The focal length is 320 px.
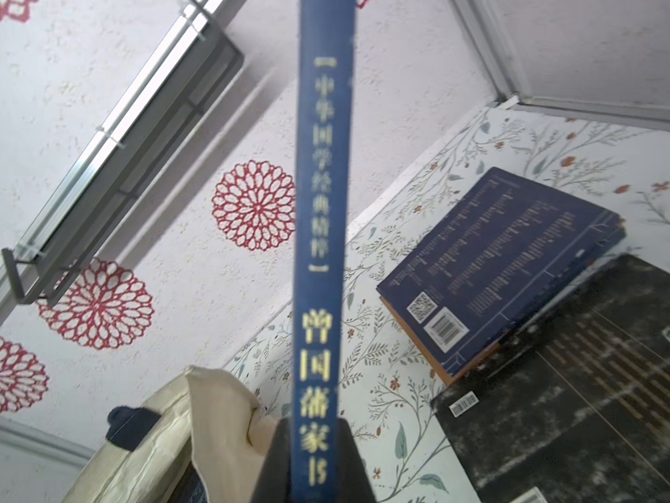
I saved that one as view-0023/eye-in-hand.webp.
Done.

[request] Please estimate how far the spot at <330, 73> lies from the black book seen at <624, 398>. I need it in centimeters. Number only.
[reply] 28.5
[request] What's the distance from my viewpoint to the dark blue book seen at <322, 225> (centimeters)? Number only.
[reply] 6.9
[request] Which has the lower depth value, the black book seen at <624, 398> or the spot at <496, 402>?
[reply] black book seen at <624, 398>
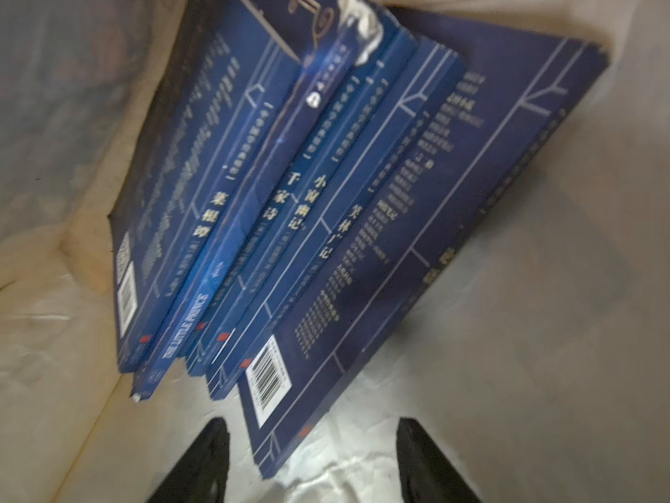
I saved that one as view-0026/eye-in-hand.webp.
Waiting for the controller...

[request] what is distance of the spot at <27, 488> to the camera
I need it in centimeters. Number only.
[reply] 13.2
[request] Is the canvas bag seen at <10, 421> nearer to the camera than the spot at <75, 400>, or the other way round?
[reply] canvas bag seen at <10, 421>
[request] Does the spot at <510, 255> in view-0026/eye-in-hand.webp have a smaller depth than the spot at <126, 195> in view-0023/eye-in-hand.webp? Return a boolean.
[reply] true
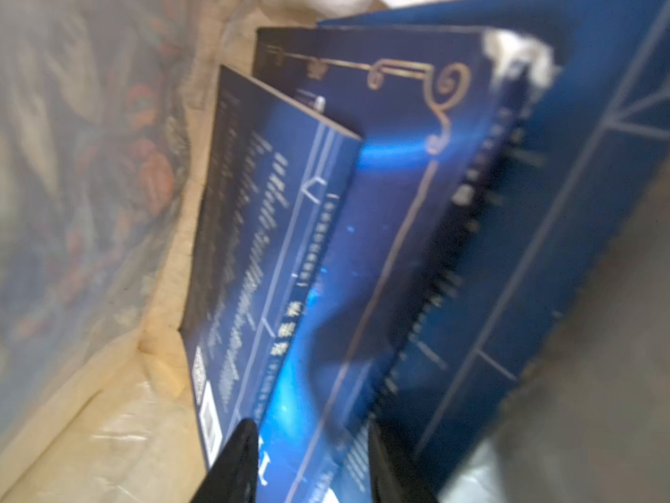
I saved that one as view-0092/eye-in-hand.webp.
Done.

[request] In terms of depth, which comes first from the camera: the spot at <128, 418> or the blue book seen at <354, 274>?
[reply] blue book seen at <354, 274>
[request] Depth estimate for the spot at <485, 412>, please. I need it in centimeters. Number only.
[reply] 7.6
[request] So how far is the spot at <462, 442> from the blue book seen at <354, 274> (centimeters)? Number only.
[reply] 4.7
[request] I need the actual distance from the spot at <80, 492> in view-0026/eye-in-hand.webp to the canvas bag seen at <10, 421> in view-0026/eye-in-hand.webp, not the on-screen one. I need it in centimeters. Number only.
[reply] 4.6
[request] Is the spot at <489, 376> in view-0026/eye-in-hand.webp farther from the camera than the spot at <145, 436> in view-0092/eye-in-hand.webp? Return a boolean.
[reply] false
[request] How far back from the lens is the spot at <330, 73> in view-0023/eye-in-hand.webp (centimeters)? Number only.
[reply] 6.5
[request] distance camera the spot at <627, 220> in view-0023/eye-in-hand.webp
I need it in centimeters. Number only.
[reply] 31.7
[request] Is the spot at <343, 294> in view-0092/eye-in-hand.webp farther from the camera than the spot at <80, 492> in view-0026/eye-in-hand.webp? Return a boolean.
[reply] false
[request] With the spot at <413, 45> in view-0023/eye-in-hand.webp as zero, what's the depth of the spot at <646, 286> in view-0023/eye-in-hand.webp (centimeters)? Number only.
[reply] -29.1
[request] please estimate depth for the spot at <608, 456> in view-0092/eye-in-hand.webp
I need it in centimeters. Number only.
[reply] 8.2
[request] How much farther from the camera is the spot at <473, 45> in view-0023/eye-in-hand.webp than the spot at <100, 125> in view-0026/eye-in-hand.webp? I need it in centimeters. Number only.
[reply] 39.7
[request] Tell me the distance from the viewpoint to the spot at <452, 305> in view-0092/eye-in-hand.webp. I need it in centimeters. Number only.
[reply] 8.4
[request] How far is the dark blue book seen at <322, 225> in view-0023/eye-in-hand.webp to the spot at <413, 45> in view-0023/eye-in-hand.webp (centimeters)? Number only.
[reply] 59.5
